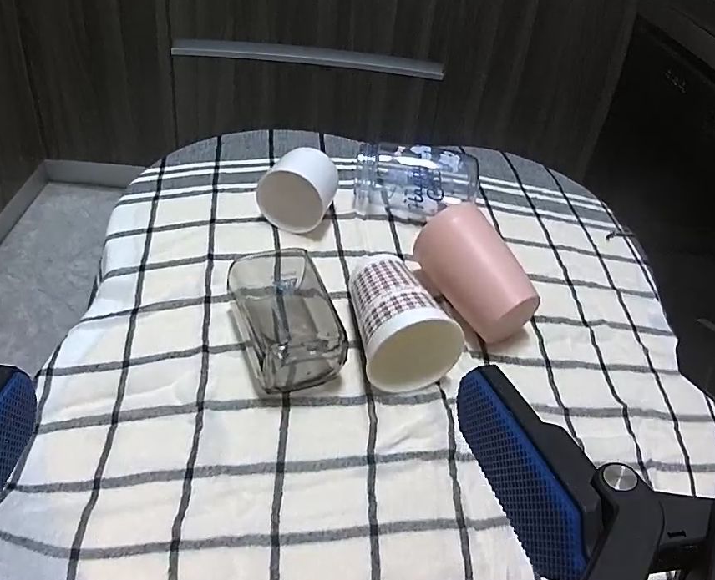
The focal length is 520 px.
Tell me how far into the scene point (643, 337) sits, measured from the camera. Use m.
0.459 m
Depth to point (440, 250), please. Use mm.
433 mm
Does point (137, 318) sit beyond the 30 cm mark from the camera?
yes
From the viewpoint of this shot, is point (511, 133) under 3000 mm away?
yes
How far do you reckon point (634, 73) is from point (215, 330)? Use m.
0.995 m
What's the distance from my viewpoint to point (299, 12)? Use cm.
92.2 cm
